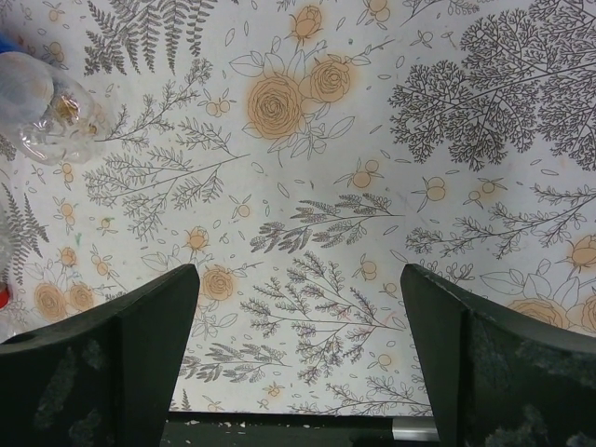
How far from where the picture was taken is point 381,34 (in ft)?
0.727

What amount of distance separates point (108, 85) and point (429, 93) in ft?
0.788

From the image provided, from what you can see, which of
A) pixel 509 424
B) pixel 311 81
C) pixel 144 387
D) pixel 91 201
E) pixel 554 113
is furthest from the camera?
pixel 91 201

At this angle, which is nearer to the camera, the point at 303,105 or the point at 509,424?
the point at 509,424

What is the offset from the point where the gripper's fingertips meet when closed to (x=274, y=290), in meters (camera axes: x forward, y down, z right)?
(0.126, 0.028, -0.019)

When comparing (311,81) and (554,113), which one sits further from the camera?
(311,81)

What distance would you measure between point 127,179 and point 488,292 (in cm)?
28.1

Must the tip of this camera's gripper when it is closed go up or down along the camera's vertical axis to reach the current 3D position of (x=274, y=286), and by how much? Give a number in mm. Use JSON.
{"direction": "down", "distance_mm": 25}

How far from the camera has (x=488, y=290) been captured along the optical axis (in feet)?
0.758

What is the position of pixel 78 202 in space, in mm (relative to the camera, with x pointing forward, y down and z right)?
(314, -22, -194)

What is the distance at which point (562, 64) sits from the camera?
0.650 ft

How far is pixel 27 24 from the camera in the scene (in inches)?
11.61

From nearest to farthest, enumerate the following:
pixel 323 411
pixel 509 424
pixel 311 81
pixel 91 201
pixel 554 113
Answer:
pixel 509 424
pixel 554 113
pixel 311 81
pixel 323 411
pixel 91 201

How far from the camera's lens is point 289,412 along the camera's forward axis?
29.2 centimetres

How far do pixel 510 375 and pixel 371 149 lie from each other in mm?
182

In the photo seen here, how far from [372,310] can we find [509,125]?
14.6 centimetres

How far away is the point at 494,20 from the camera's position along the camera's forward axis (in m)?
0.203

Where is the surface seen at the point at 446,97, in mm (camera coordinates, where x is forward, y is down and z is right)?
(218, -78, 87)

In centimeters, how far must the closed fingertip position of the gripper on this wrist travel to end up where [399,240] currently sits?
11.4

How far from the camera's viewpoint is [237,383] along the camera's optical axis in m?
0.302

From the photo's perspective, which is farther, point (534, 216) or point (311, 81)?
point (311, 81)

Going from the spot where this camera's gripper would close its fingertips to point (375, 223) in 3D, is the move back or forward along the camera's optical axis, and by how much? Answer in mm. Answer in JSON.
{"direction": "forward", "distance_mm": 95}

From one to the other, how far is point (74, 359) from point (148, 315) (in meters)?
0.033

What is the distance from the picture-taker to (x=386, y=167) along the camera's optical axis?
0.235 m

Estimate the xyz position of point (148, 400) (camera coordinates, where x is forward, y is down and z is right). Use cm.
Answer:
(10.3, 4.9, -4.4)

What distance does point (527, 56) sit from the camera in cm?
20.2

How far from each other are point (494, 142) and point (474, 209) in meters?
0.042
